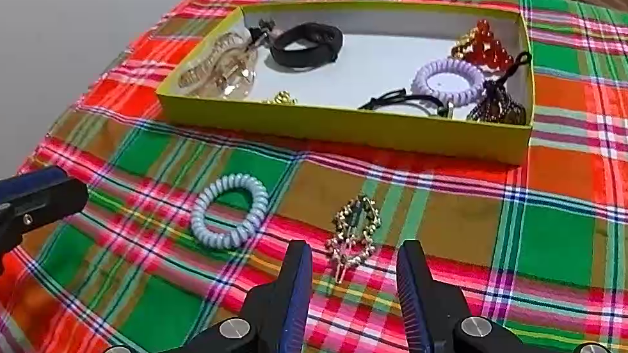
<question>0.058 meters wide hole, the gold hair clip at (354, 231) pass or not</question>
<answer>Yes</answer>
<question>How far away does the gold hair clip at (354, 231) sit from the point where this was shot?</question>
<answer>The depth of the gold hair clip at (354, 231) is 8.5 inches.</answer>
